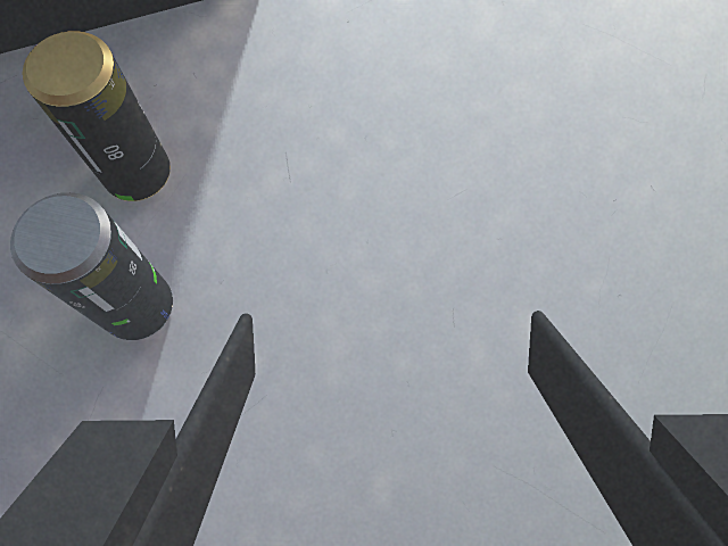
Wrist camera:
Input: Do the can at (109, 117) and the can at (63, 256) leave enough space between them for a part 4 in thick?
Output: No.
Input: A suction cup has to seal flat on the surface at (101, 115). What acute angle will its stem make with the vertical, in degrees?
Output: 90
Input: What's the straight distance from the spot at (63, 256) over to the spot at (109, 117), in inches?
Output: 4
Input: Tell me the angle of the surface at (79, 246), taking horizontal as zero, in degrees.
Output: 0
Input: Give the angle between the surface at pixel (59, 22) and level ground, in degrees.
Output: 90
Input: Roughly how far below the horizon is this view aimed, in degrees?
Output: 70
